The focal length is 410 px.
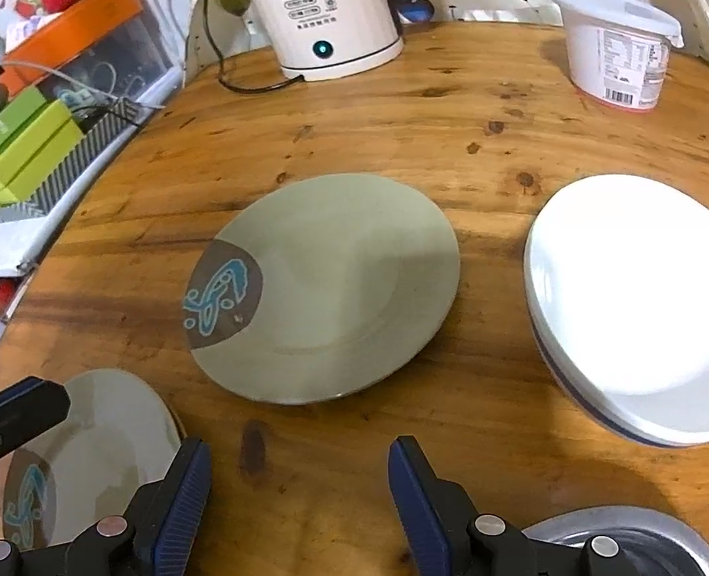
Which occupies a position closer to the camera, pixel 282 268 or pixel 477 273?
pixel 477 273

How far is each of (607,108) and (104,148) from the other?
1.987 feet

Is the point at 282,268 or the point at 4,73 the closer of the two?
the point at 282,268

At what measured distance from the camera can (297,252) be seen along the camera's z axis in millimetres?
231

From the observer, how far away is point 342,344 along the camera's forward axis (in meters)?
0.189

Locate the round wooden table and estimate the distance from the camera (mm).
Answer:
(430,121), 300 mm

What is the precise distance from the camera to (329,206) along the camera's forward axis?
0.242 metres

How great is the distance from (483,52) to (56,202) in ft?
1.789

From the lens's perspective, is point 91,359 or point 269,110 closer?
point 91,359

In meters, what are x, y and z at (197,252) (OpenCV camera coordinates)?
(-0.109, -0.027, 0.270)

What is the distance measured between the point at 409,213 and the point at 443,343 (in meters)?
0.074

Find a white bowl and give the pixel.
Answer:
[648, 300]

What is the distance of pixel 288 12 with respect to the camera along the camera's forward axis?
33.6 cm

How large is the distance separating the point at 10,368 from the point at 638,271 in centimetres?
44.2

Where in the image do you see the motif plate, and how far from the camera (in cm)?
(330, 287), 21.2 cm

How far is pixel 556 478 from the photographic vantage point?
139 millimetres

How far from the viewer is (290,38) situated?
0.364 m

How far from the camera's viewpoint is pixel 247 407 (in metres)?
0.190

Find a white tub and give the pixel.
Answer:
(615, 48)

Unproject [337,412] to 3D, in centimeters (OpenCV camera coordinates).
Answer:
(-0.7, 5.6, 17.9)

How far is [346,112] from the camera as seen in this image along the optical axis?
1.104 ft
